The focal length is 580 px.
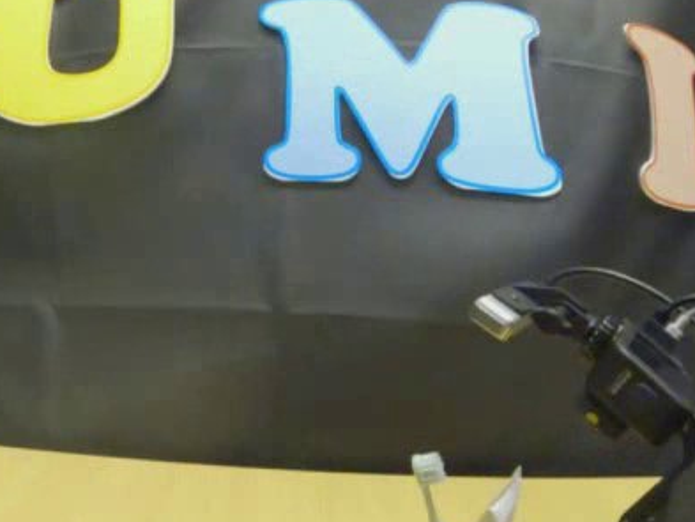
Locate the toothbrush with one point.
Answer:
(432,475)

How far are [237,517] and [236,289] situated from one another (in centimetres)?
34.8

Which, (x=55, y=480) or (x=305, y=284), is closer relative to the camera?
(x=55, y=480)

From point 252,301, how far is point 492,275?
34.9 cm

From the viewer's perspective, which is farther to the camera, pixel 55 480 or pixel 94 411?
pixel 94 411

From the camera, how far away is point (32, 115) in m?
0.71

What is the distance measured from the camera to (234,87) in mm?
761

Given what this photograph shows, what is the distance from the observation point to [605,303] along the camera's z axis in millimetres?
833

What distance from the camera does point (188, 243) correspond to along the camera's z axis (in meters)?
0.75

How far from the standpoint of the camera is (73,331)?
28.50 inches

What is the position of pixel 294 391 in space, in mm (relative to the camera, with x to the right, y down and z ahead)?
(-73, 208, 777)

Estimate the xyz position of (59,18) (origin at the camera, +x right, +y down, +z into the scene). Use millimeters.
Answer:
(-380, -449, 717)

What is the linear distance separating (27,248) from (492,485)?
0.75 meters

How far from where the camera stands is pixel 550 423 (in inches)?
33.01

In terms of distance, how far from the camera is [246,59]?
763 millimetres

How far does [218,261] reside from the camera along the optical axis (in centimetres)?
75.9

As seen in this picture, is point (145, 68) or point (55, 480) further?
point (145, 68)

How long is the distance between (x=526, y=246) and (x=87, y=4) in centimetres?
74.9
